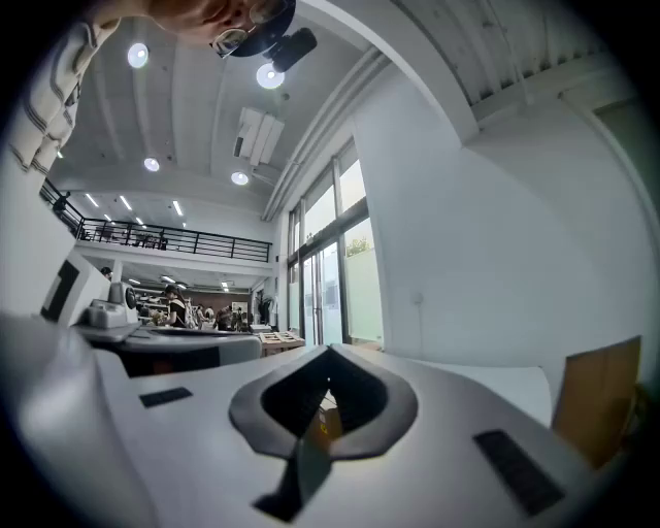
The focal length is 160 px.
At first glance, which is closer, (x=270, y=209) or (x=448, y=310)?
(x=448, y=310)

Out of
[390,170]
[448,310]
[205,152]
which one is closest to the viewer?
[448,310]

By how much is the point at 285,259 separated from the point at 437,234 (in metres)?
4.247

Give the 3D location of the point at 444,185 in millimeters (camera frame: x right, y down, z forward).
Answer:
(943, -659, 1033)

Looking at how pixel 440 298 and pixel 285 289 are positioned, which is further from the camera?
pixel 285 289

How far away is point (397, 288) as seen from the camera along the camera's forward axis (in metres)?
1.345

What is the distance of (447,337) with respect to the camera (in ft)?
2.997

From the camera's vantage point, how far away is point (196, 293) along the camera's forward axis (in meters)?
5.720

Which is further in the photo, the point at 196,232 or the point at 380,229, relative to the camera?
the point at 196,232

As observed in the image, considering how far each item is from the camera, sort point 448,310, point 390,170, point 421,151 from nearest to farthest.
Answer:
1. point 448,310
2. point 421,151
3. point 390,170

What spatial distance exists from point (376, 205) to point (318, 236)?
1.663 m

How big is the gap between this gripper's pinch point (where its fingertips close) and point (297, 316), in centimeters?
402.7

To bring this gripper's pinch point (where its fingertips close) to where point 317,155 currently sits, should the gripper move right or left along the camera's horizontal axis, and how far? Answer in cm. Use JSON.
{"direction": "left", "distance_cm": 31.2}

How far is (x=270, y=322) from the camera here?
3813 mm

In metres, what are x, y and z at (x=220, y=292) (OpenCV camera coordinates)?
(-5.072, 1.270, 6.210)

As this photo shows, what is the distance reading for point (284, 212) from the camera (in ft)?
16.652

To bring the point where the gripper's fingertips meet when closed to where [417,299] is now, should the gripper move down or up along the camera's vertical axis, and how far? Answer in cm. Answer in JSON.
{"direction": "down", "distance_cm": 23.6}

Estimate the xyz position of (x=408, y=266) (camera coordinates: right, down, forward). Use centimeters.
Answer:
(68.4, 1.7, 127.9)

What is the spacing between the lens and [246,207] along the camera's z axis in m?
5.311

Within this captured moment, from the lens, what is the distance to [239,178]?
3.901 meters

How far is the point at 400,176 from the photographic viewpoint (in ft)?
4.648

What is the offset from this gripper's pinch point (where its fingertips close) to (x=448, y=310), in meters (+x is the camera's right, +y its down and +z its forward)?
(0.861, 0.284, 0.846)

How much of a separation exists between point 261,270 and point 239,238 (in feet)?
4.613

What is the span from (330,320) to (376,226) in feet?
5.943

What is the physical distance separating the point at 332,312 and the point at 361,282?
846 millimetres

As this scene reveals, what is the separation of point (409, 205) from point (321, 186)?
3.005 metres

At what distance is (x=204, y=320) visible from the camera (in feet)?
17.435
